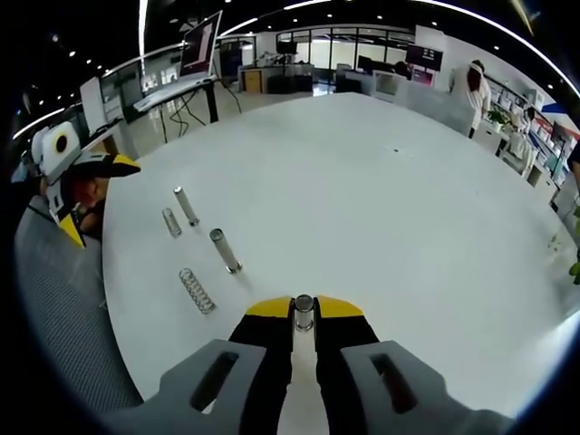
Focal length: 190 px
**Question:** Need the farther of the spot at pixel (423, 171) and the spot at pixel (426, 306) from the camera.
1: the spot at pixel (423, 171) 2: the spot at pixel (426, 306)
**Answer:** 1: the spot at pixel (423, 171)

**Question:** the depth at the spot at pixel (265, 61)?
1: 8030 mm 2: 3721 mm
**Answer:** 2: 3721 mm

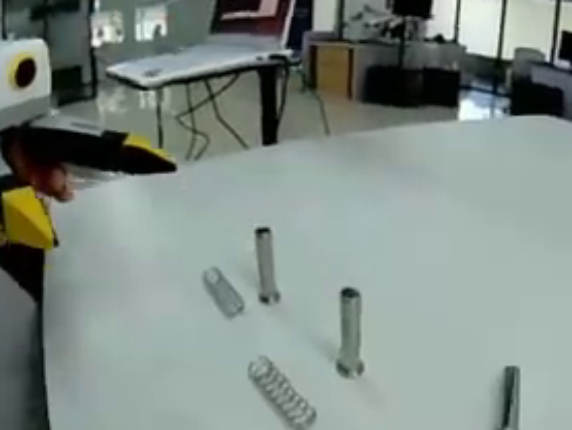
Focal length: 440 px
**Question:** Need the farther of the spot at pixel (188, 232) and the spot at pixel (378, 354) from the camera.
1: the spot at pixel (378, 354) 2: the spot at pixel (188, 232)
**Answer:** 2: the spot at pixel (188, 232)

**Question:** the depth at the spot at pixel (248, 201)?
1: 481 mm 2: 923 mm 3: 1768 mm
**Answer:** 1: 481 mm

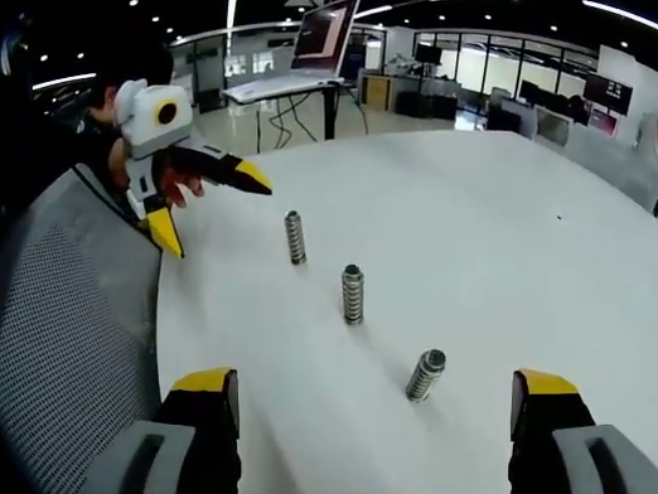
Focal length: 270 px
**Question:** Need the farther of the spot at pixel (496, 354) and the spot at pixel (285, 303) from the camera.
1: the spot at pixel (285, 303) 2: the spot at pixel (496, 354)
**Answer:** 1: the spot at pixel (285, 303)

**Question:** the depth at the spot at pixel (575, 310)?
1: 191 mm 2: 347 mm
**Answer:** 1: 191 mm

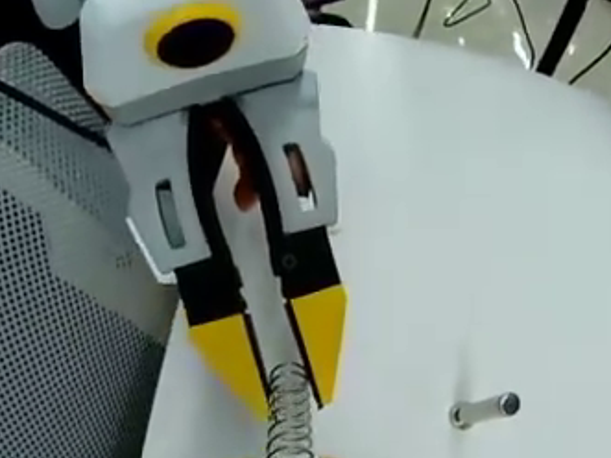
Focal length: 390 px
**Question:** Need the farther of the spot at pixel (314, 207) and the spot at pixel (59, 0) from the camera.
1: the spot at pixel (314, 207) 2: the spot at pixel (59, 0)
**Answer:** 1: the spot at pixel (314, 207)

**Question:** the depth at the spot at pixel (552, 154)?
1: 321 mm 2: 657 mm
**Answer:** 1: 321 mm

